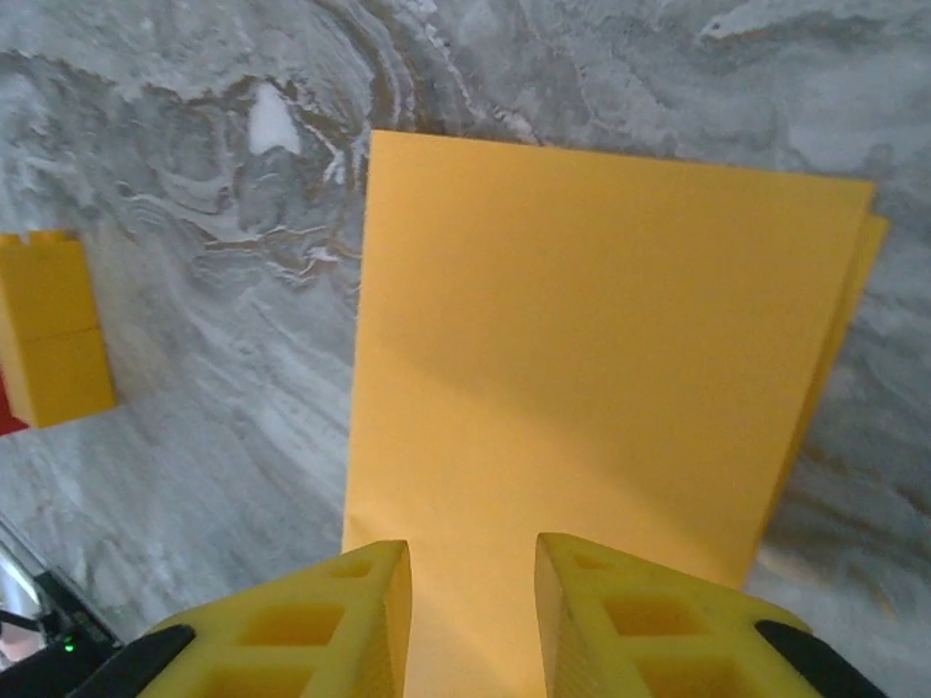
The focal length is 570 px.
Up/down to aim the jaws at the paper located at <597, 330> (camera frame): up
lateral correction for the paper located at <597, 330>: right
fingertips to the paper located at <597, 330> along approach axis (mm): 26
